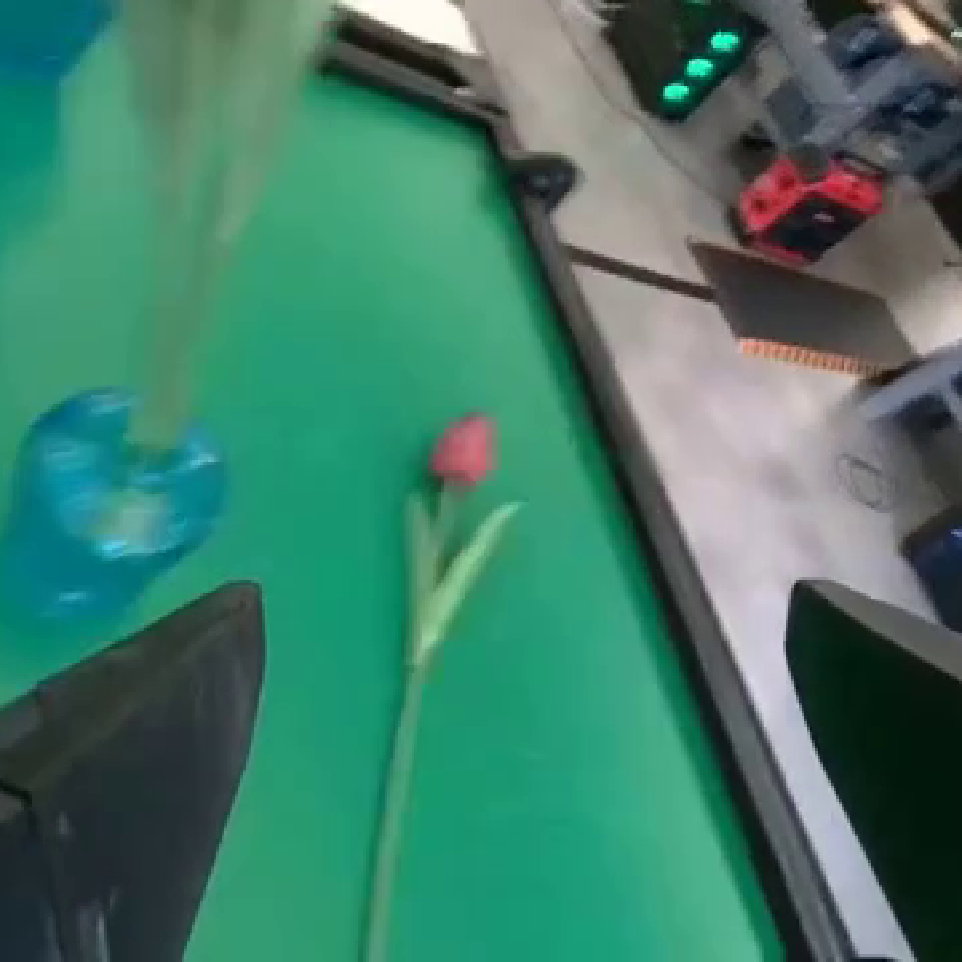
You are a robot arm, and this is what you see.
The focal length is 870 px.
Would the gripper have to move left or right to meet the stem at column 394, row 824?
Left, judging by the image.
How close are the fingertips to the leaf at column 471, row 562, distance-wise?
Roughly 34.7 centimetres.
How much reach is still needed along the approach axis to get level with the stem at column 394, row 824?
Estimated 20.5 centimetres.
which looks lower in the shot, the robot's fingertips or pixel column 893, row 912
Pixel column 893, row 912 is lower in the shot.
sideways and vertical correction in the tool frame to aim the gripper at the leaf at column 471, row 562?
Shift 0.5 centimetres right and 14.8 centimetres down.
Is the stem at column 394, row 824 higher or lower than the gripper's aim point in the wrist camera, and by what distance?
Around 22.1 centimetres down, I think.
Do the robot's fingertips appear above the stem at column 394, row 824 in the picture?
Yes.
